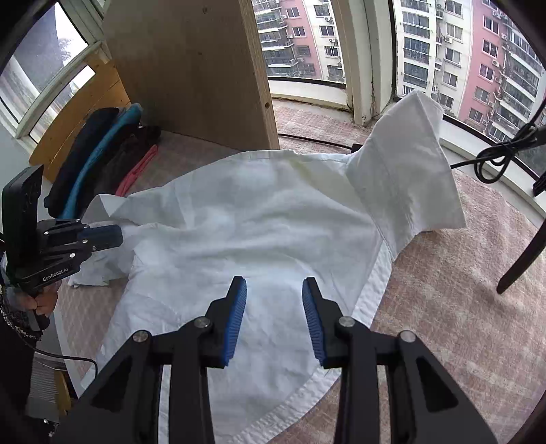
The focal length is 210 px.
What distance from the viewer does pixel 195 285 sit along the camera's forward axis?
194 millimetres

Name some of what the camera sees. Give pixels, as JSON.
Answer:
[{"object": "white shirt", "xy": [259, 239]}]

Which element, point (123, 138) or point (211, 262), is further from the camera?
point (123, 138)

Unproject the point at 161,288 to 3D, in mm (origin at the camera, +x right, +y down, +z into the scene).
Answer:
(-119, 63, 193)

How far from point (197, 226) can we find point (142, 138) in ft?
1.00

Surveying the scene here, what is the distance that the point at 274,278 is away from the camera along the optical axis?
0.19 metres

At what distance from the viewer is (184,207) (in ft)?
0.72

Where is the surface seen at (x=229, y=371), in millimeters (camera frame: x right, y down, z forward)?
(-39, 127, 153)

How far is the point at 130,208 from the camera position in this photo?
228 mm

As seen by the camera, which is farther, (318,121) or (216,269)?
(318,121)

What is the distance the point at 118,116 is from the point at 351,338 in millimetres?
519

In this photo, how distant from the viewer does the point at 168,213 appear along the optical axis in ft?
0.72

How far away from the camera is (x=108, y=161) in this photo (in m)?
0.32

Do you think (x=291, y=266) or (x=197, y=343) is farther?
(x=291, y=266)

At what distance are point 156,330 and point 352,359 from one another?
0.20 metres

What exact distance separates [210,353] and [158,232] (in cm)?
19.7

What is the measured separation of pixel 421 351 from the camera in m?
0.05

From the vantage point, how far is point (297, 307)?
0.590 feet
